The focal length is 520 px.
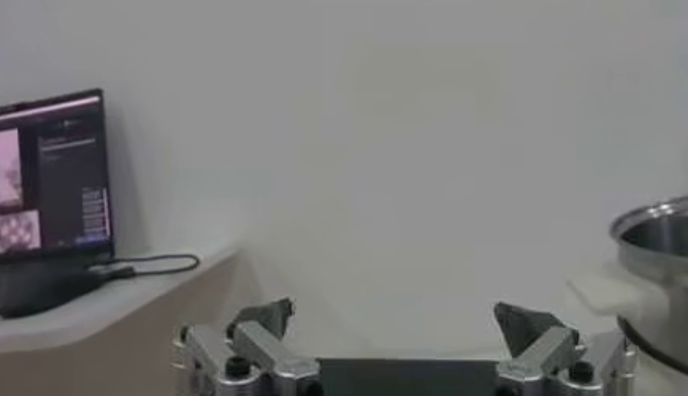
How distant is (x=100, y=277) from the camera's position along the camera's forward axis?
24.10 inches

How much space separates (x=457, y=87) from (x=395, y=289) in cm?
29.4

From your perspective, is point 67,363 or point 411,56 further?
point 67,363

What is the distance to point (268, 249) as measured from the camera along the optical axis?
0.79 meters

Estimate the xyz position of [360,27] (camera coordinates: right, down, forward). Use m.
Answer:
(0.024, -0.239, 0.724)

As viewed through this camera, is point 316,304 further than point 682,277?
Yes

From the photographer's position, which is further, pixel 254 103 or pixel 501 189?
pixel 254 103

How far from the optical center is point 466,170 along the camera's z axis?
2.315ft

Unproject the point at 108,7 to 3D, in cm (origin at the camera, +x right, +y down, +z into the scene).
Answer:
(-36.5, -29.7, 81.9)

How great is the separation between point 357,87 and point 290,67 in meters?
0.10

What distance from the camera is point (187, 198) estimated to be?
2.665 feet

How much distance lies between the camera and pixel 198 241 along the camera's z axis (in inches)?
31.99

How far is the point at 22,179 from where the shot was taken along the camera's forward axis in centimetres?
82.8

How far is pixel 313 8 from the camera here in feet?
2.42

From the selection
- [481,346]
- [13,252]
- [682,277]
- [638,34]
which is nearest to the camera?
[682,277]

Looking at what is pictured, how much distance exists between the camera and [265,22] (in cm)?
75.8

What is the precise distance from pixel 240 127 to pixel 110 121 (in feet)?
0.72

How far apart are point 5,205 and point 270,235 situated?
1.378 ft

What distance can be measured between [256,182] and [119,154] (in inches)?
9.12

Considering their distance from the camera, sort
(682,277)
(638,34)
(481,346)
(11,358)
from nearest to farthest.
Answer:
1. (682,277)
2. (638,34)
3. (481,346)
4. (11,358)

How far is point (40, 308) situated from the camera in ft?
1.74

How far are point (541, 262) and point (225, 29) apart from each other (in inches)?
22.08

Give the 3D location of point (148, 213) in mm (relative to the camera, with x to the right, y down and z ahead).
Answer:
(-304, 23, 831)
